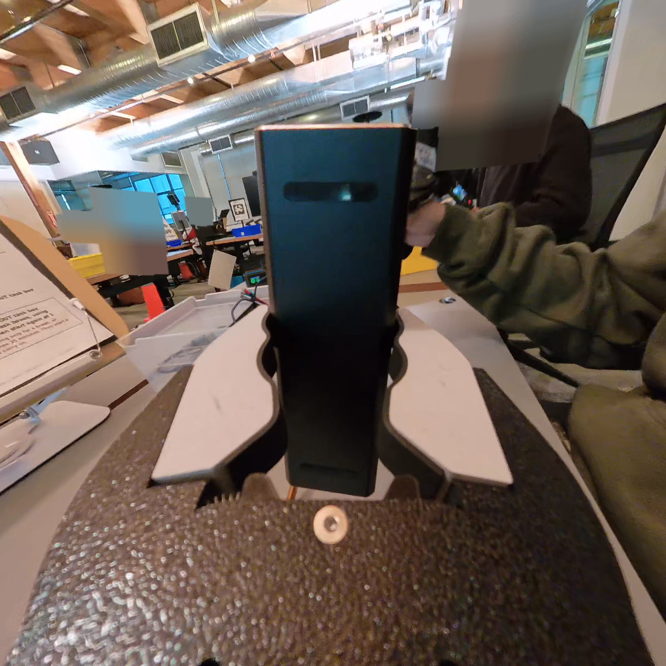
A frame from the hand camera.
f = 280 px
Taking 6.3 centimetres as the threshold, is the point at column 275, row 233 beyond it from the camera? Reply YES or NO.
YES
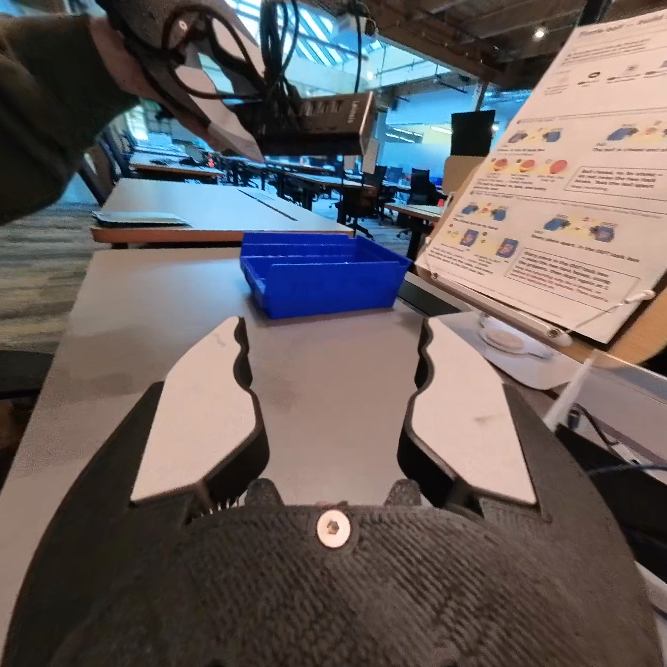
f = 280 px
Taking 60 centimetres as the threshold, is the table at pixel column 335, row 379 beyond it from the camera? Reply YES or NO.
NO
